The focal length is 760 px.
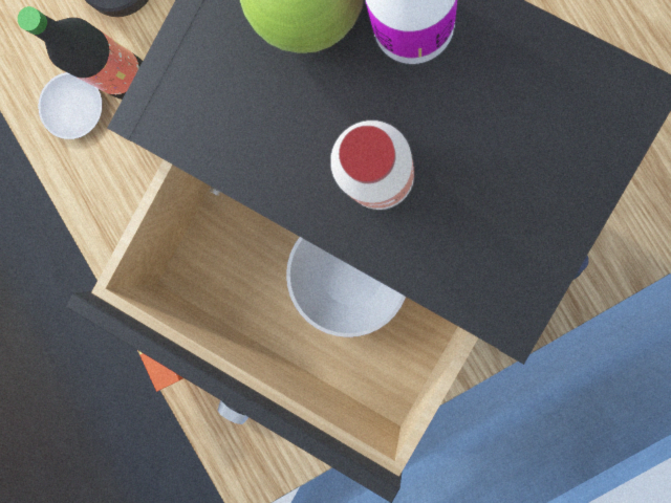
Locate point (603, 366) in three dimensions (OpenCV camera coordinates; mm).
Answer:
(409, 175, 1157)

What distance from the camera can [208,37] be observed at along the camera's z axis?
522mm

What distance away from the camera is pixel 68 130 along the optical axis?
48.46 inches

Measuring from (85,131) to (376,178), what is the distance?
93.4 centimetres

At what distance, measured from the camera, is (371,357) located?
667 millimetres

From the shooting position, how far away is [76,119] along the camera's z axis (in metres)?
1.24

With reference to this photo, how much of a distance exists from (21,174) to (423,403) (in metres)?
1.11

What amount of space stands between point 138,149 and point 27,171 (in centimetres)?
36.8

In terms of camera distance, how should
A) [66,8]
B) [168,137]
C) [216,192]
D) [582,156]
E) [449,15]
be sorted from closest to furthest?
[449,15] → [582,156] → [168,137] → [216,192] → [66,8]

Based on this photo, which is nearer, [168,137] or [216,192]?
[168,137]

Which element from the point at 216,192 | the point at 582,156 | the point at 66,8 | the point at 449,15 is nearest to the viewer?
the point at 449,15

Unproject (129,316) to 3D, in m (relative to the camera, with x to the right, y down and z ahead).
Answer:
(-0.156, 0.049, 0.572)

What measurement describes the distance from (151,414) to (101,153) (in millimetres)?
478

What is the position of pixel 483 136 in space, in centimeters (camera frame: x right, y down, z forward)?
(9.8, -7.6, 49.9)

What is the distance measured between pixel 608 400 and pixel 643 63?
60.8 cm

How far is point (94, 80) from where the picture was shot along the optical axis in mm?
1099

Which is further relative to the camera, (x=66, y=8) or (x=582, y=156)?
(x=66, y=8)

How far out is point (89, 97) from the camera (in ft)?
4.05

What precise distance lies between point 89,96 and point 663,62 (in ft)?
2.94

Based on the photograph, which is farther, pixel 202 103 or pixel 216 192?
pixel 216 192

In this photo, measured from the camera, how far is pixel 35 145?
4.100 ft

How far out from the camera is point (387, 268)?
50.6 cm

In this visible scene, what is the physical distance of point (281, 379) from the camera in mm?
600
